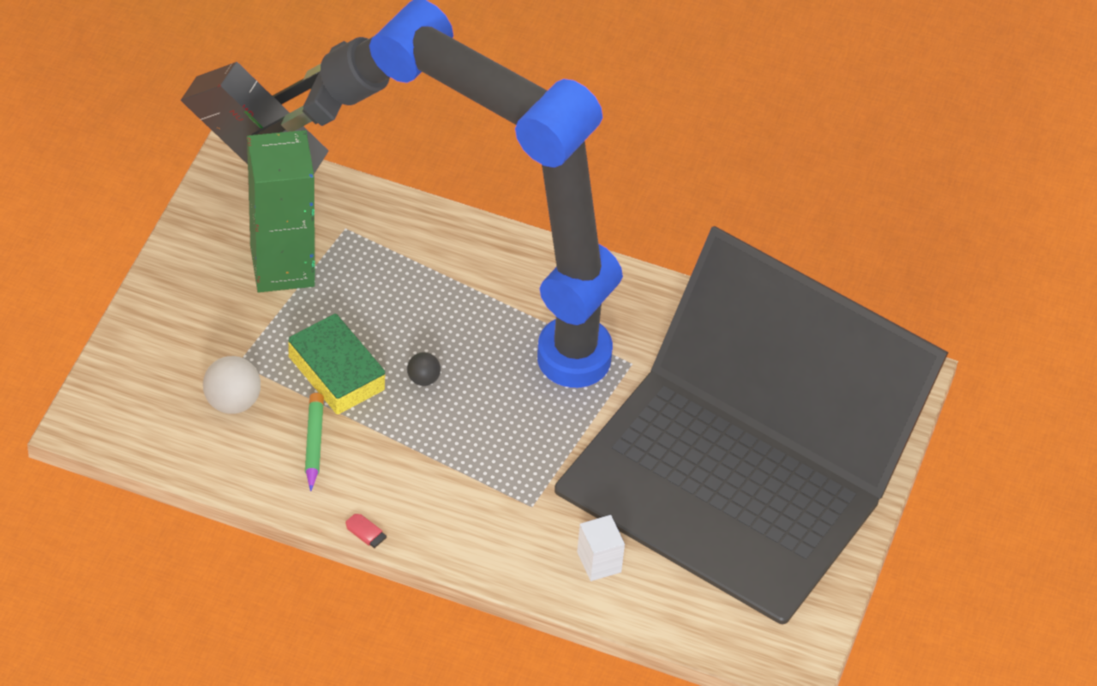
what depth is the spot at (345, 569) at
465 cm
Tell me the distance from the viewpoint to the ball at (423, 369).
395 cm
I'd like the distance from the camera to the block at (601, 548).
378 cm
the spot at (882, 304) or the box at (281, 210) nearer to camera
The box at (281, 210)
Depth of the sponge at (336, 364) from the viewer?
394 cm
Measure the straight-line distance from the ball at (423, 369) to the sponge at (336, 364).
10 cm
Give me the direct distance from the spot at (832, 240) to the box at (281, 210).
133 cm
